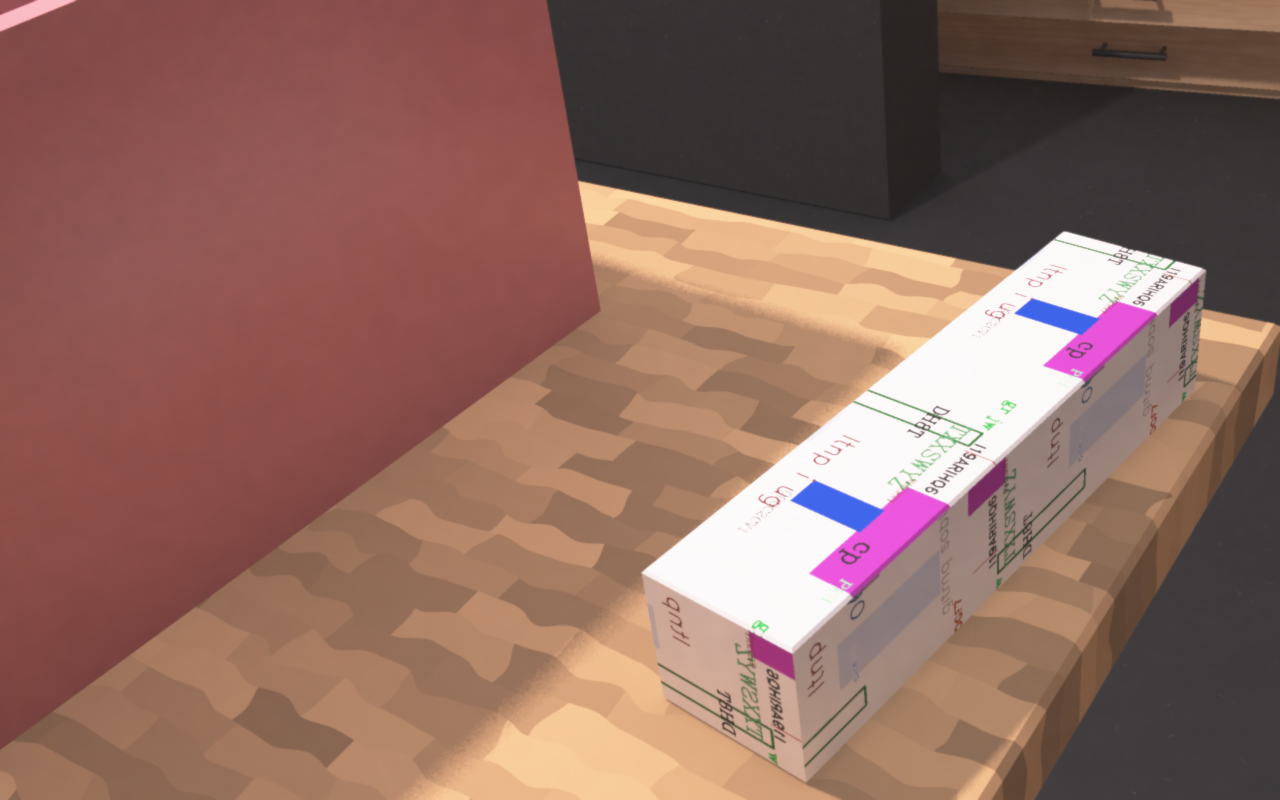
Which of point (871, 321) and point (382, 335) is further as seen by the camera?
point (871, 321)

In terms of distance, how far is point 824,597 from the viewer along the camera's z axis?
0.33 metres

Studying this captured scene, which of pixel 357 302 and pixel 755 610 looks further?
pixel 357 302

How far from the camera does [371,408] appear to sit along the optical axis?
1.496 feet

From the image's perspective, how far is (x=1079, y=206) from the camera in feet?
6.32

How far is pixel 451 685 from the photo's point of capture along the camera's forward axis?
1.260 feet

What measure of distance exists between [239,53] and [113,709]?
17.7 centimetres

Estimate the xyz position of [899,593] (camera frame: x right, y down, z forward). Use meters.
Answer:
(0.061, 0.045, 0.345)

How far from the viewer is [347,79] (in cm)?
41.3

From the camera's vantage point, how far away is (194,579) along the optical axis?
0.42m

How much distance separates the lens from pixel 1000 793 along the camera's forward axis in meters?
0.34

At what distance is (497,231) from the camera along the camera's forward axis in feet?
1.57

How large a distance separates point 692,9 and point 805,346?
1554mm

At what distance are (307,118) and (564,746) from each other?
18.4 cm

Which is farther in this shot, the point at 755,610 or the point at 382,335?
the point at 382,335

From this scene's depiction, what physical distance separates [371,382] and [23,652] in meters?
0.13

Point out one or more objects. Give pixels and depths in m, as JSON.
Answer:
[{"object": "box", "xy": [920, 499], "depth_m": 0.353}]

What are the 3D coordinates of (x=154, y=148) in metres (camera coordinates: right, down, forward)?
(-0.123, -0.064, 0.372)
